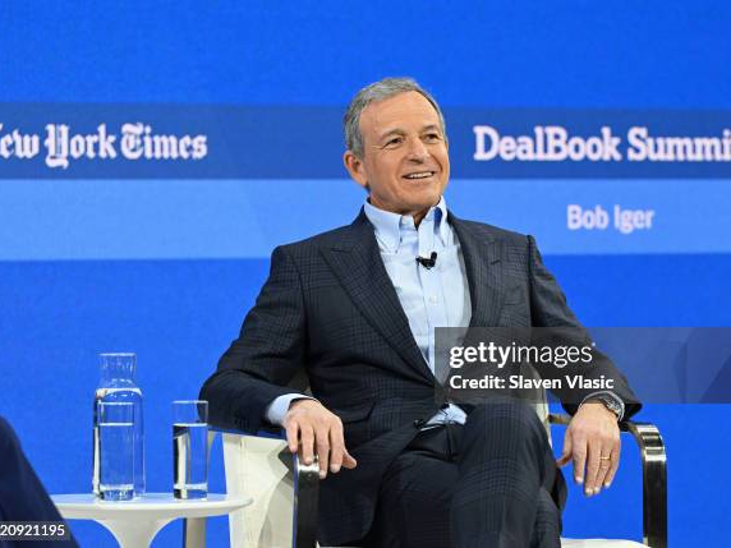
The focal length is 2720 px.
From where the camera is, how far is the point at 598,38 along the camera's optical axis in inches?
355

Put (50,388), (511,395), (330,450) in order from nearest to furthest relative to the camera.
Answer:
(330,450) < (511,395) < (50,388)

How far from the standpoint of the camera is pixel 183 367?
28.1 ft

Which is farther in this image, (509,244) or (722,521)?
(722,521)

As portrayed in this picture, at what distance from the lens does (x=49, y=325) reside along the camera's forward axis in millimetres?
8414

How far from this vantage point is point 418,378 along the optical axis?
6180mm

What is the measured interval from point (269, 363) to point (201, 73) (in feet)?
8.22

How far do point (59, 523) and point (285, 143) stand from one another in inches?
177

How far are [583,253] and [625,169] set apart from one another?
31cm

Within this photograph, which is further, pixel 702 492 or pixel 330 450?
pixel 702 492

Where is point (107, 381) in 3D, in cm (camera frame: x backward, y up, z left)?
(-582, -23, 55)

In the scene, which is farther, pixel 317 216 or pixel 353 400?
pixel 317 216

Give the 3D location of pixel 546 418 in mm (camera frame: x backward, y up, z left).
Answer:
(-6563, -348, -436)

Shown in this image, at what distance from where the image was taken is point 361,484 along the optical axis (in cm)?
580

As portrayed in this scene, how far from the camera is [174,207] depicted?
8554mm

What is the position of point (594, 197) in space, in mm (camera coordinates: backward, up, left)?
(-8930, 251, -752)

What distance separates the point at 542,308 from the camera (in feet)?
21.4

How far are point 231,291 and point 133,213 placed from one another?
415 millimetres

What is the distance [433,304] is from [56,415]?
7.77ft

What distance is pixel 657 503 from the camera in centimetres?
569

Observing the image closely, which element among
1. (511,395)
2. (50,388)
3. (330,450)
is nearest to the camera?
(330,450)

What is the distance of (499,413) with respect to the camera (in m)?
5.18

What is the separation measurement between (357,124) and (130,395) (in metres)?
1.16
